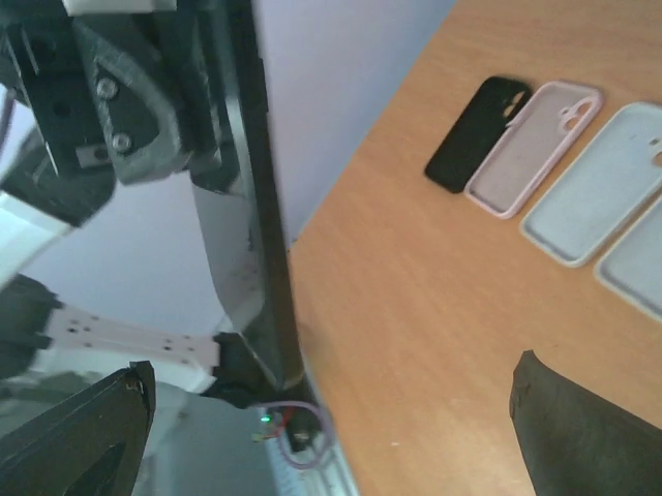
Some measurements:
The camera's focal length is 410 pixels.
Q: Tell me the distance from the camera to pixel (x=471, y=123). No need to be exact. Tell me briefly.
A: Somewhere near 20 in.
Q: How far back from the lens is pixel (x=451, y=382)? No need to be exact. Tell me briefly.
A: 17 in or so.
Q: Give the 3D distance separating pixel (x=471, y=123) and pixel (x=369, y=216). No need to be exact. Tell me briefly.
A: About 8 in.
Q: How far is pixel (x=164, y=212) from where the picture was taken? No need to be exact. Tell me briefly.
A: About 29 in.
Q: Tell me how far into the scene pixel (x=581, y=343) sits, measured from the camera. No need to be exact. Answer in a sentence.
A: The depth is 13 in.
